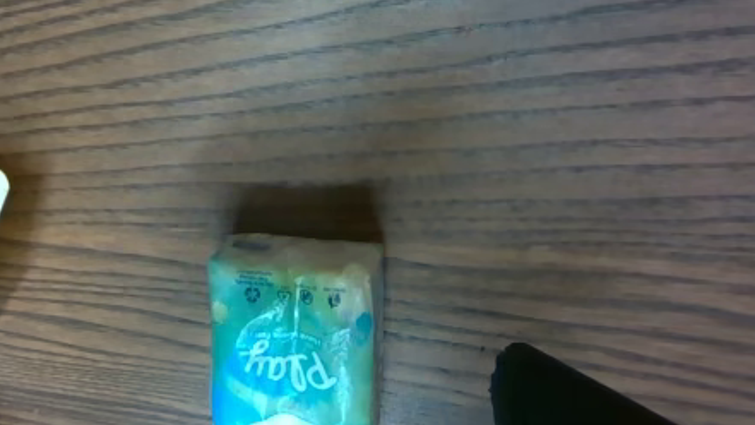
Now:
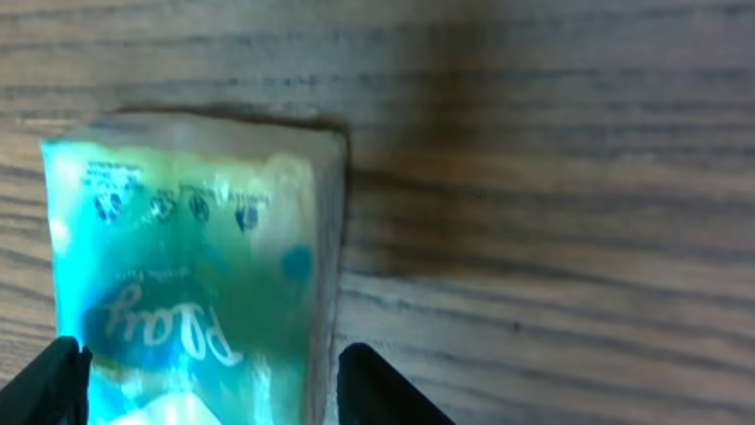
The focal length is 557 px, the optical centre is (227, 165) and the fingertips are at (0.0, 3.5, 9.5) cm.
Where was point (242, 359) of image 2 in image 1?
[335, 382]
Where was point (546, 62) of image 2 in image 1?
[484, 195]
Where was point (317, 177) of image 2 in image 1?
[371, 275]
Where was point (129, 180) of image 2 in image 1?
[264, 280]
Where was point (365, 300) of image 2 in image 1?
[390, 336]
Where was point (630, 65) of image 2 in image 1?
[529, 197]
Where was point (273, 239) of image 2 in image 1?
[349, 310]
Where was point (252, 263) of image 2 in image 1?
[338, 325]
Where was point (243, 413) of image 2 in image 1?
[335, 416]
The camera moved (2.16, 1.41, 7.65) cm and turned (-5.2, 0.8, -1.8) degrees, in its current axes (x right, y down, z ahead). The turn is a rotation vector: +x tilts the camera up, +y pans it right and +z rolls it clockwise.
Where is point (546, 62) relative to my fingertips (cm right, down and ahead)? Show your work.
Match in image 1: (484, 195)
Lens distortion: small
Corrected for the turn = (484, 195) rotated by (5.2, -0.8, 1.8) degrees = (474, 152)
Disparity in y = 152 - 62 = 90 px
Pixels from centre = 152 - 165 = -13 px
Depth = (focal length * move down - pixels from centre * move ahead) / disparity = (557 * 1.41 - (-13) * 7.65) / 90 = (785.37 - (-99.45)) / 90 = 884.82 / 90 = 9.8 cm
Right of the camera = (x - centre x) * depth / focal length = (546 - 227) * 9.8 / 557 = 5.6 cm
Down from the camera = (y - centre y) * depth / focal length = (62 - 165) * 9.8 / 557 = -1.8 cm
From the fingertips = (right, down, depth) - fingertips = (5.6, -1.8, 9.8) - (0.0, 3.5, 9.5) = (5.6, -5.3, 0.3) cm
Is that point where the fingertips would close? no
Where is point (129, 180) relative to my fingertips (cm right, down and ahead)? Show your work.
Match in image 1: (264, 280)
Lens distortion: small
Corrected for the turn = (264, 280) rotated by (5.2, -0.8, 1.8) degrees = (253, 229)
Disparity in x = 253 - 129 = 124 px
Pixels from centre = 253 - 227 = 26 px
Depth = (focal length * move right - pixels from centre * move ahead) / disparity = (557 * 2.16 - 26 * 7.65) / 124 = (1203.12 - 198.9) / 124 = 1004.22 / 124 = 8.1 cm
Right of the camera = (x - centre x) * depth / focal length = (129 - 227) * 8.1 / 557 = -1.4 cm
Down from the camera = (y - centre y) * depth / focal length = (180 - 165) * 8.1 / 557 = 0.2 cm
From the fingertips = (right, down, depth) - fingertips = (-1.4, 0.2, 8.1) - (0.0, 3.5, 9.5) = (-1.4, -3.3, -1.4) cm
Is that point where the fingertips would close? no
